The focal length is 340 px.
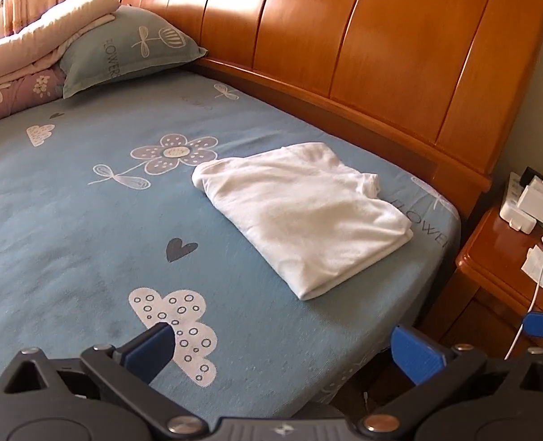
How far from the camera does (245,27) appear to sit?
79.8 cm

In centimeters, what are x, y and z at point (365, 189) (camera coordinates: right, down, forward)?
(13.1, -4.5, 45.5)

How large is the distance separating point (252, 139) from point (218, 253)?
1.010 ft

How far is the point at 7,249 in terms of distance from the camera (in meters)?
0.35

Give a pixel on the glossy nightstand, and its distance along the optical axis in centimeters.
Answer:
[511,276], 37.5 centimeters

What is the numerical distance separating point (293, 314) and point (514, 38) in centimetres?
56.5

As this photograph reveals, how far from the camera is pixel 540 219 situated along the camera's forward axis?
44.5cm

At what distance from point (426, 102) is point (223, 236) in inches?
17.19

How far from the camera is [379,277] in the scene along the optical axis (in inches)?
15.43

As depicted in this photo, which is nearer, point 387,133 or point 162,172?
point 162,172

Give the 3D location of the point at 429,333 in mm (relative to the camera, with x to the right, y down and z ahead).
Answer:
(273, 192, 509)

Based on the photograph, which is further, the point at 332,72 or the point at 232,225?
the point at 332,72

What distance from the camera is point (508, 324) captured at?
1.275ft

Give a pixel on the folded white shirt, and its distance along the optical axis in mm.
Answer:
(305, 213), 422 mm

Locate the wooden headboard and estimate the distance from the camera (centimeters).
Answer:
(377, 34), 57.0 centimeters

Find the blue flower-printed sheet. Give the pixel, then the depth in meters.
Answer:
(62,223), 0.405 meters

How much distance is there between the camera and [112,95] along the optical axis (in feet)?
2.61

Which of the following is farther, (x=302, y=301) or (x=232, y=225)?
(x=232, y=225)

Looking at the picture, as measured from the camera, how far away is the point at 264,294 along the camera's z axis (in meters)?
0.35

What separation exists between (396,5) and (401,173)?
1.128ft

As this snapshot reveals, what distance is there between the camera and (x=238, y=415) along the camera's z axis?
0.25 metres
